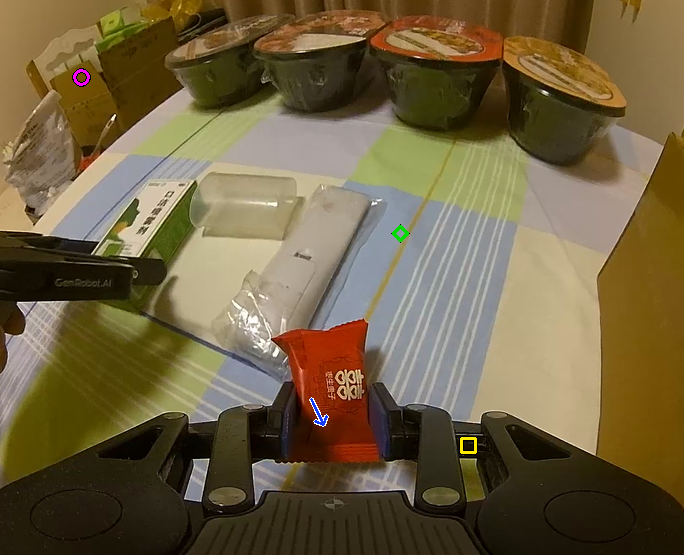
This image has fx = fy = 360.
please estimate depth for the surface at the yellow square It's about 8.6 centimeters away.
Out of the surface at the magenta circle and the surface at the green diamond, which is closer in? It's the surface at the green diamond.
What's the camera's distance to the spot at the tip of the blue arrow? Approximately 13.0 centimeters.
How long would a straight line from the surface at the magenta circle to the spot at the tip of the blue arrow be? Best guess: 115.0 centimeters.
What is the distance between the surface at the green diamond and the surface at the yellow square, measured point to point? That's roughly 19.1 centimeters.
